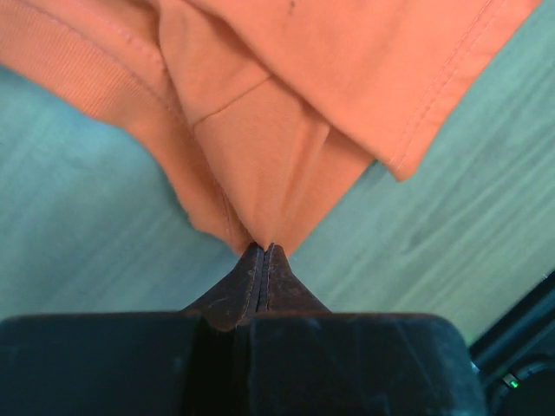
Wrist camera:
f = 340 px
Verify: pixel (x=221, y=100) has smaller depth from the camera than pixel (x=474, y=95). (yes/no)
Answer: yes
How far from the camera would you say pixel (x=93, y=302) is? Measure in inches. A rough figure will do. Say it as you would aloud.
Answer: six inches
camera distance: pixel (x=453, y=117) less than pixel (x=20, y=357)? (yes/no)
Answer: no
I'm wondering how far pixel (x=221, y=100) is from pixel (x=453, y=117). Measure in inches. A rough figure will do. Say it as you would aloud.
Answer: four inches
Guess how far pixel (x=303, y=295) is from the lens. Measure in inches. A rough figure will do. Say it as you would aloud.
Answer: four inches
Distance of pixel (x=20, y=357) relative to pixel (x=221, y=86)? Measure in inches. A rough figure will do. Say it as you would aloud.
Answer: five inches
